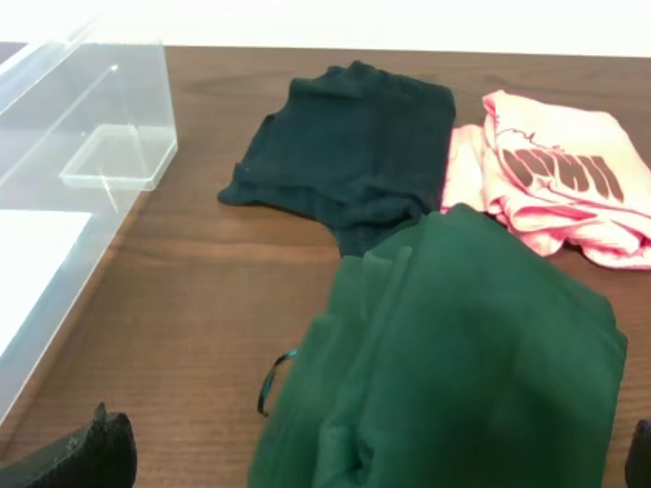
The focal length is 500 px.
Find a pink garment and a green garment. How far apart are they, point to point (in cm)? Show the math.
Pink garment: pixel (547, 170), depth: about 32.2 cm
Green garment: pixel (431, 453), depth: about 17.0 cm
Gap in the image plane: about 15.7 cm
Depth gap = 32.2 - 17.0 = 15.2 cm
Distance = sqrt(gap in the image plane^2 + depth gap^2) = sqrt(15.7^2 + 15.2^2) = 21.9 cm
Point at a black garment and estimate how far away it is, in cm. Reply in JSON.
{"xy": [342, 163], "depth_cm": 36.4}
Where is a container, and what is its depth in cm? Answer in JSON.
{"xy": [34, 128], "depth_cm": 22.8}
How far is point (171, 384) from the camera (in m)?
0.255
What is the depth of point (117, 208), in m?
0.330
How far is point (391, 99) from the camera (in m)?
0.413
